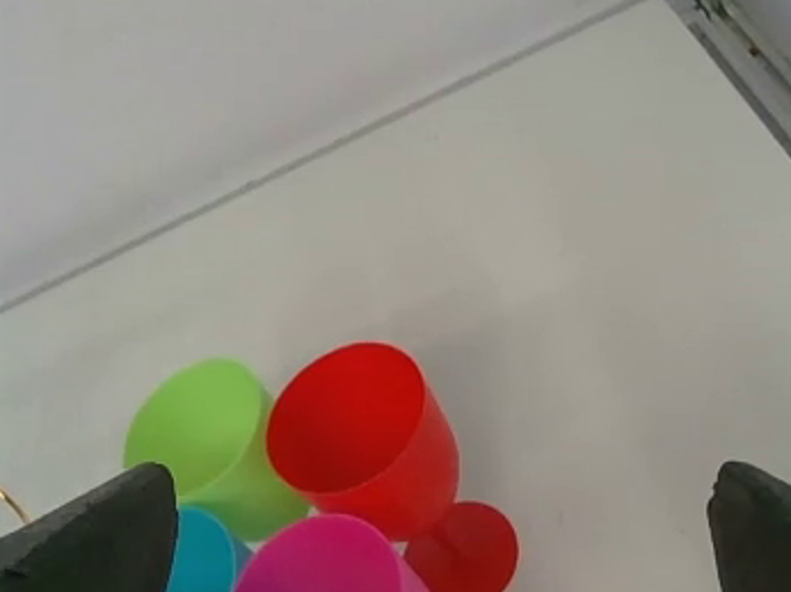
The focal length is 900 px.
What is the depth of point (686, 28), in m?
0.75
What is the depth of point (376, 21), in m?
0.79
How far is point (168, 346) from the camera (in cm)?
76.6
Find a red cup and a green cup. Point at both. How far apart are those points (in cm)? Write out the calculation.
Red cup: at (360, 435), depth: about 45.3 cm
Green cup: at (202, 424), depth: about 49.2 cm
Gap in the image plane: about 9.1 cm
Depth gap = 49.2 - 45.3 = 3.9 cm
Total distance = sqrt(gap in the image plane^2 + depth gap^2) = sqrt(9.1^2 + 3.9^2) = 9.9 cm
